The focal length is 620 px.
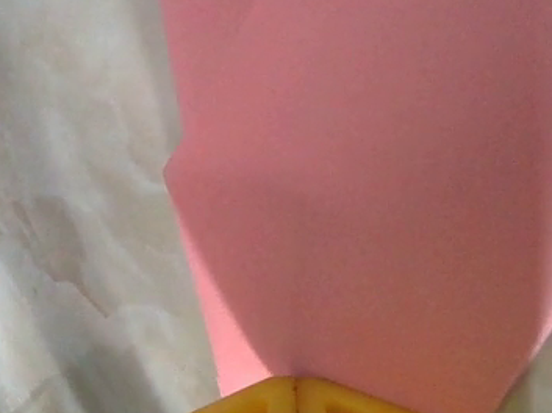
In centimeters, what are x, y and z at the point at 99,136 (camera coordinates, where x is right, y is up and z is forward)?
(-3.3, 1.3, 11.5)

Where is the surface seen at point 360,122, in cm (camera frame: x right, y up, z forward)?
(0.9, 0.9, 6.5)

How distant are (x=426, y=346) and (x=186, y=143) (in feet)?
0.149

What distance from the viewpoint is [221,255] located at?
96mm

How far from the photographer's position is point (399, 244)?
6.8 centimetres

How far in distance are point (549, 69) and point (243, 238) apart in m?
0.052

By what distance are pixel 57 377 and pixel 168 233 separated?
0.384ft

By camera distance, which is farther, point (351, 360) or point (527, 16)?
point (351, 360)

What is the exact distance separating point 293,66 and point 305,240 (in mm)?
23

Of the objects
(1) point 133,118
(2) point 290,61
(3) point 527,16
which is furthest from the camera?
(1) point 133,118

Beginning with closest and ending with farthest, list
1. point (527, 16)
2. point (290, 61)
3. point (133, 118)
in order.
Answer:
point (527, 16) → point (290, 61) → point (133, 118)

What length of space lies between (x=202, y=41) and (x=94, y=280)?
0.081m

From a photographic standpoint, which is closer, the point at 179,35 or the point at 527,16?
the point at 527,16

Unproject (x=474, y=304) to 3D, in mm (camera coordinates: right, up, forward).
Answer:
(20, -10, 63)

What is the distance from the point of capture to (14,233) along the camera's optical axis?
177mm

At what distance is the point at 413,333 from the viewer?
0.234 ft

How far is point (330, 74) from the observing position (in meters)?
0.066

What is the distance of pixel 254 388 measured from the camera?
0.086 meters

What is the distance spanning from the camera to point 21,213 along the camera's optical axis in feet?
0.547

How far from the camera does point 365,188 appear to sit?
0.069 m

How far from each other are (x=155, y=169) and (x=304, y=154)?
38 millimetres

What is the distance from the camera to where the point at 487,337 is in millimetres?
64
